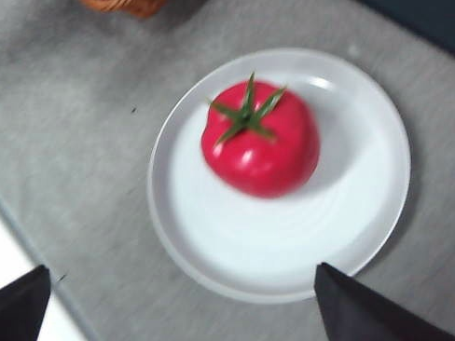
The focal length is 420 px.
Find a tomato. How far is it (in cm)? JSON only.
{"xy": [261, 143], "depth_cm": 26.0}
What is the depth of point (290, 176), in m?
0.265
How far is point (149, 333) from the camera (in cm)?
31.9
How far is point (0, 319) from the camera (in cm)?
9.5
